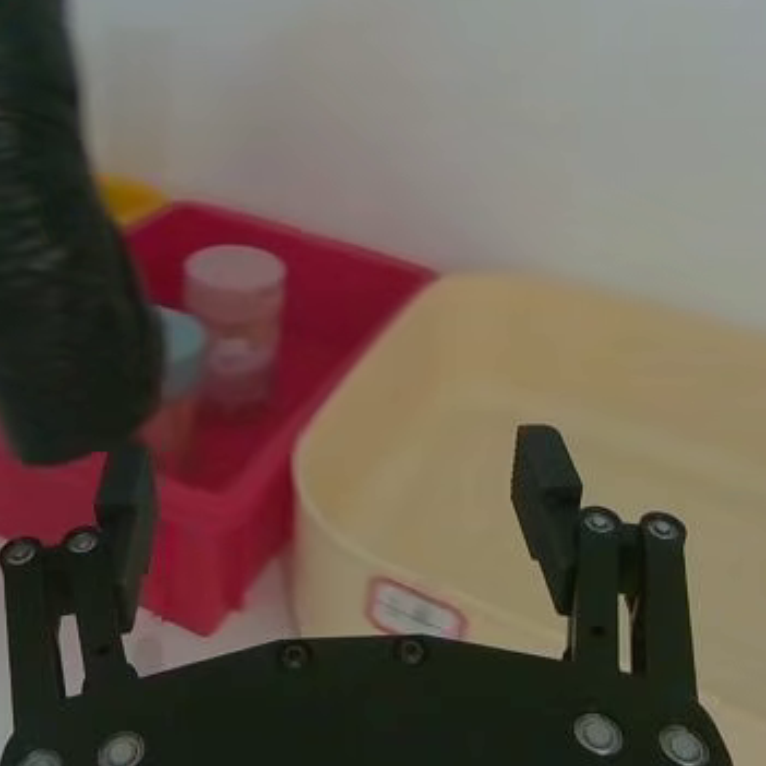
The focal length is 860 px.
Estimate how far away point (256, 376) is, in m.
0.43
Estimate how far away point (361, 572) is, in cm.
26.4
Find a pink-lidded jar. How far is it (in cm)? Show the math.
Position in the image: (236, 282)
Endpoints: (226, 411), (237, 246)
Apparent size = √((237 - 226)² + (411 - 246)²) = 165 px
Physical size ≈ 8.4 cm
Depth = focal length · physical size / apparent size = 860 · 8.4 / 165 = 43.8 cm
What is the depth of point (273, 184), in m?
0.54
